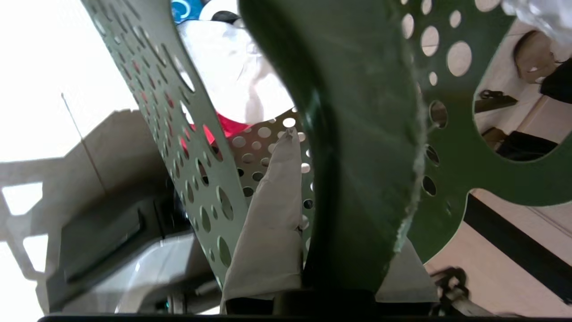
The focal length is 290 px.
Looking at this photo, what's the depth of the spot at pixel (61, 120)? Give it in inches. Return JSON. Answer: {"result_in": 18.9}
Looking at this photo, what's the depth of the spot at pixel (166, 306)? Give it in inches. Return JSON. Answer: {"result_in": 17.0}
Looking at this photo, what's the depth of the spot at pixel (107, 256)? Give it in inches. Return JSON. Answer: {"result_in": 14.0}
Looking at this photo, what's the depth of the spot at pixel (68, 34)? Give it in inches. Return JSON. Answer: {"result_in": 16.4}
Looking at this photo, what's the depth of the spot at pixel (140, 213)? Give it in inches. Return JSON. Answer: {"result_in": 14.6}
Looking at this photo, what's the depth of the spot at pixel (162, 307)? Give it in inches. Return JSON. Answer: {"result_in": 16.9}
